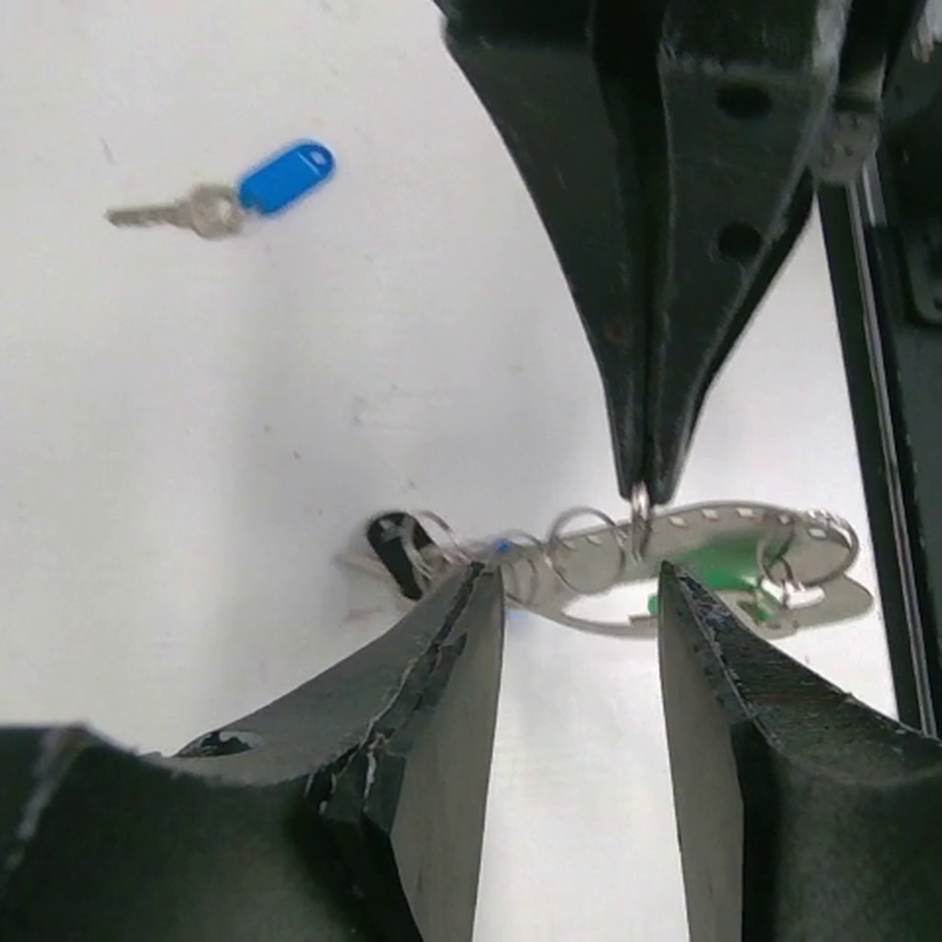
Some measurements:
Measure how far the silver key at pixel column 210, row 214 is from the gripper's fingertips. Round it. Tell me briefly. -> Roughly 12 in.
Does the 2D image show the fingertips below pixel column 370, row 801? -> No.
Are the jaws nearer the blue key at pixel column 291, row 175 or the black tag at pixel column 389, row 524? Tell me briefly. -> Looks like the black tag.
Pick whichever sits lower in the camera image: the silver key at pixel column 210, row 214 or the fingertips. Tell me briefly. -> The fingertips are lower in the camera image.
